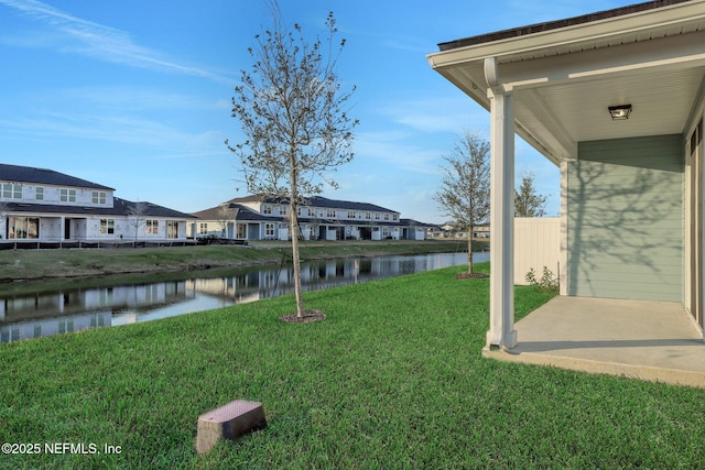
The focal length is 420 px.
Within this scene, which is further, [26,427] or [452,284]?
[452,284]

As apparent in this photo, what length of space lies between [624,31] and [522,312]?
4.86 meters

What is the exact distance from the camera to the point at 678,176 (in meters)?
7.83

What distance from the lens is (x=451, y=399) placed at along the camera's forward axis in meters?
3.52

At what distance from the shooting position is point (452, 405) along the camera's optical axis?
3.40 meters

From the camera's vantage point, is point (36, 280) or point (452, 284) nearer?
point (452, 284)

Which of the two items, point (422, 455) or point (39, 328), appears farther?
point (39, 328)

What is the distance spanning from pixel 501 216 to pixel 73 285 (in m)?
19.4

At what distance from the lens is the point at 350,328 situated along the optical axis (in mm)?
6359

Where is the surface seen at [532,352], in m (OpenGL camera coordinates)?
(1.98, -1.29, -4.57)

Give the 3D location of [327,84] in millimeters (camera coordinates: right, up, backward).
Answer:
(-474, 2885, -7961)

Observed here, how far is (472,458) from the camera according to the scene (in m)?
2.60

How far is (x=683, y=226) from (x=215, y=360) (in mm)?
8410

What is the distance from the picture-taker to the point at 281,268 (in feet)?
88.2

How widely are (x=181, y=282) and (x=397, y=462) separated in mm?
18833

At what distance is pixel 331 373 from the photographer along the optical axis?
4215mm

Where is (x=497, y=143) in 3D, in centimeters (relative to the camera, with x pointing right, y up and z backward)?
(158, 100, -454)

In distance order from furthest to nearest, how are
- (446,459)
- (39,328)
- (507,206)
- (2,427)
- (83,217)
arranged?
(83,217) > (39,328) > (507,206) > (2,427) > (446,459)

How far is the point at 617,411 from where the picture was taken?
10.7 ft

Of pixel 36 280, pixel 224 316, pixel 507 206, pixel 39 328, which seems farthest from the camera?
pixel 36 280

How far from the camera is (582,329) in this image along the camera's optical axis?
5.71 meters

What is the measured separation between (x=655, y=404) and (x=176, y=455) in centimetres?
365

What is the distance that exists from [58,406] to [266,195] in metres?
5.36
